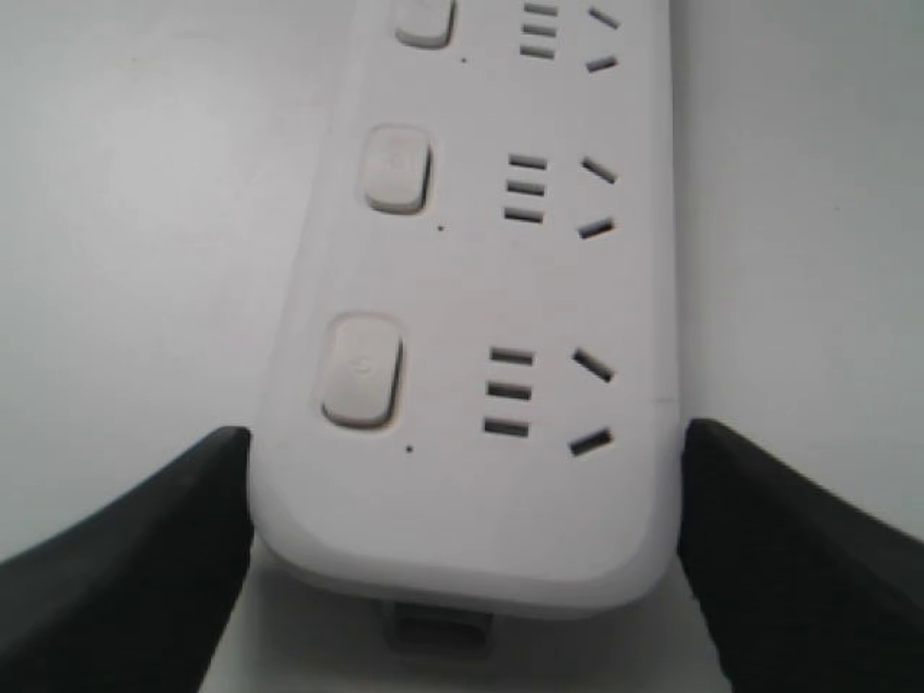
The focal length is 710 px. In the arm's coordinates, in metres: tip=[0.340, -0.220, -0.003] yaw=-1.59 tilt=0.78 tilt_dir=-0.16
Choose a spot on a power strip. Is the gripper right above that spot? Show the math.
Power strip: pixel (467, 443)
Where the gripper would land: (469, 503)
Error right in the picture ≈ -0.002 m
Error up in the picture ≈ 0.007 m
Picture right, in the arm's axes = (cos(yaw), sin(yaw)) = (cos(-1.59), sin(-1.59)) = (-0.019, -1.000)
Picture up, in the arm's axes = (-sin(yaw), cos(yaw)) = (1.000, -0.019)
Move = error right · picture right + error up · picture up = -0.002 · (-0.019, -1.000) + 0.007 · (1.000, -0.019) = (0.007, 0.002) m
Goal = tip + move = (0.340, -0.220) + (0.007, 0.002) = (0.347, -0.218) m
Distance to move = √(0.007² + 0.002²) = 0.007 m
Lined up (within 0.02 m)? 0.007 < 0.02, so yes
